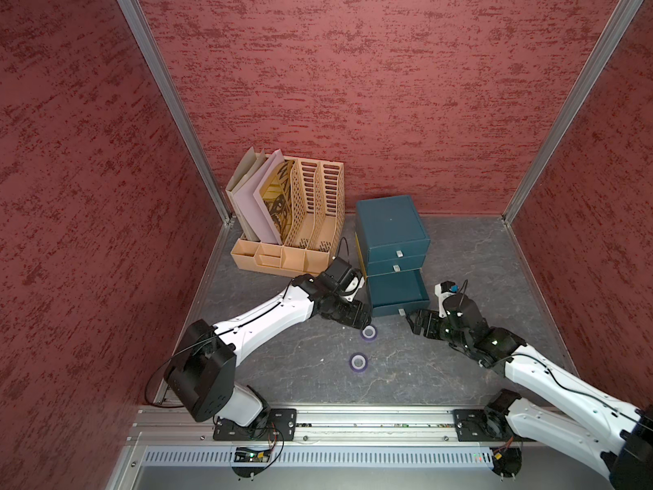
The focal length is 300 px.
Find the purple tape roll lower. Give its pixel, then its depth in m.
(358, 362), 0.857 m
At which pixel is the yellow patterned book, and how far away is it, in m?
(277, 191), 0.991 m
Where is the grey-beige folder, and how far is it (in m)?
(250, 165), 0.947 m
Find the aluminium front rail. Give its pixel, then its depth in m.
(326, 437), 0.748 m
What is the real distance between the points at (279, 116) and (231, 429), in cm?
89.5
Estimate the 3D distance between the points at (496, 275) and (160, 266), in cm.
109.2
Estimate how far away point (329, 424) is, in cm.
76.9
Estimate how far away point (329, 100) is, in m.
0.90
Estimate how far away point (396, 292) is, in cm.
100.0
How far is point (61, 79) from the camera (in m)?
0.56
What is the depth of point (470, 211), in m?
1.27
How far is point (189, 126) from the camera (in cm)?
95.5
